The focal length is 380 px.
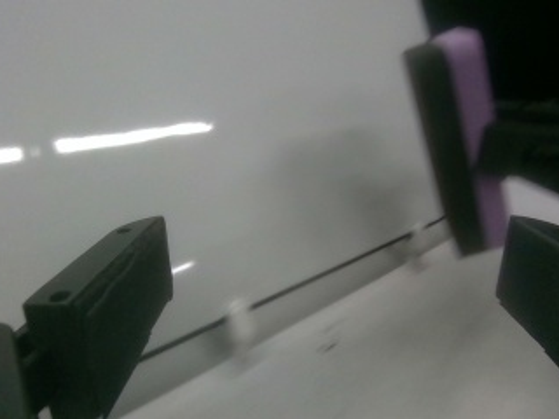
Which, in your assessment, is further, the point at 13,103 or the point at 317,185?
the point at 317,185

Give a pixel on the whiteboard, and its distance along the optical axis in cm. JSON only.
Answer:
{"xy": [144, 105], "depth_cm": 18.9}

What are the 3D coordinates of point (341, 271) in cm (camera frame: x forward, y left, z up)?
(28.7, -4.7, -4.7)

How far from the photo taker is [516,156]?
160 millimetres

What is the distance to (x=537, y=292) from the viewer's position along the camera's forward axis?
7.8 centimetres

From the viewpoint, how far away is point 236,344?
0.651 feet

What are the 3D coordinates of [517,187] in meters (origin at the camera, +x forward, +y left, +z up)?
(0.487, -0.316, 0.029)

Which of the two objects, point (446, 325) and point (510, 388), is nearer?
point (510, 388)

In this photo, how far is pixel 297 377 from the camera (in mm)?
207

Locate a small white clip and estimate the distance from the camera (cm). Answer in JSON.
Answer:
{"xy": [238, 323], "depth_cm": 19.7}

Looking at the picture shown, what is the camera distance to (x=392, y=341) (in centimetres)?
23.9

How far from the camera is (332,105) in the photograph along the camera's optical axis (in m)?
0.267

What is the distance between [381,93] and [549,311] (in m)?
0.256

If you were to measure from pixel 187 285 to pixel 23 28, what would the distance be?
0.133 meters

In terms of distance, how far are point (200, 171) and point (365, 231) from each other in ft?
0.420

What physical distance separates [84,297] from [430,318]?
0.820ft

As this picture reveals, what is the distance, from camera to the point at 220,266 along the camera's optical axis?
0.200 metres

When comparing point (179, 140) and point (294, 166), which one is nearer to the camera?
point (179, 140)

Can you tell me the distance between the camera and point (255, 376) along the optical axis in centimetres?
20.4
